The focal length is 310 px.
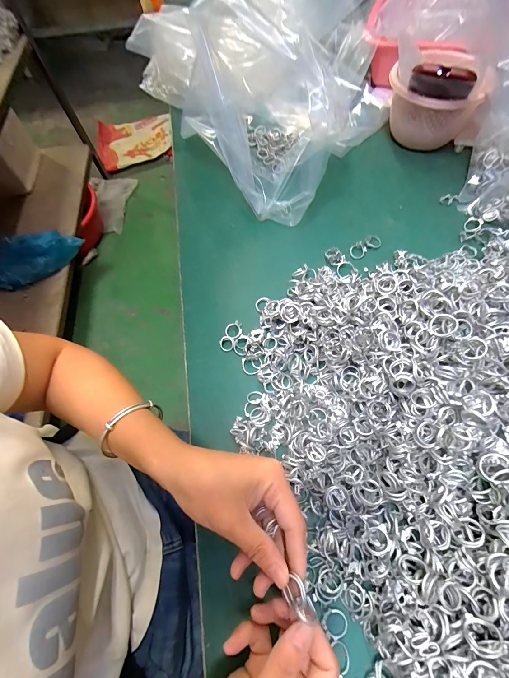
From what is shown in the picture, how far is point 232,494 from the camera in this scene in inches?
8.14

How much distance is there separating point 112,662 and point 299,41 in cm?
66.2

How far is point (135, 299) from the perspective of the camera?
134.7 centimetres

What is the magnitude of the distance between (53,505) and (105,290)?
4.165ft

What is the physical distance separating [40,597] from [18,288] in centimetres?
117.0

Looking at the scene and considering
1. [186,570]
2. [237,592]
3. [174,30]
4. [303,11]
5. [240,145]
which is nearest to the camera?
[237,592]

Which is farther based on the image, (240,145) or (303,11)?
(303,11)

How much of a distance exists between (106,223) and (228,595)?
59.48 inches

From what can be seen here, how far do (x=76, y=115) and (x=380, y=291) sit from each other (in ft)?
7.030

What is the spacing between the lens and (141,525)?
1.180ft

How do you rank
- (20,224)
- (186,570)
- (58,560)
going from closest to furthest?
1. (58,560)
2. (186,570)
3. (20,224)

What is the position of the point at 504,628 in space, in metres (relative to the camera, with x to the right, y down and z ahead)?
(0.173, 0.202, 0.200)

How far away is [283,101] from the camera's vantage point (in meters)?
0.557

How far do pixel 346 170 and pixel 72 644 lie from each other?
63.4cm

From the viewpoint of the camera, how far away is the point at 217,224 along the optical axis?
0.480 m

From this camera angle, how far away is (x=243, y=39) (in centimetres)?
55.2

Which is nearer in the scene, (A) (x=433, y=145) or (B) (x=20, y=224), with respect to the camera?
(A) (x=433, y=145)

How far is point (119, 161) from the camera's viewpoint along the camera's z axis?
159.7cm

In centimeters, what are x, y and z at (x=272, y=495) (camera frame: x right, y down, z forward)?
(1.3, 11.1, 21.1)

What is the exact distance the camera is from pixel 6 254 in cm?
103.8

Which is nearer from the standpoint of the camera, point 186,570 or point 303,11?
point 186,570

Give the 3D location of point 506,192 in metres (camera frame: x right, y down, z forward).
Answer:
(0.363, -0.208, 0.443)

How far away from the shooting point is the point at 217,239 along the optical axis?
488mm
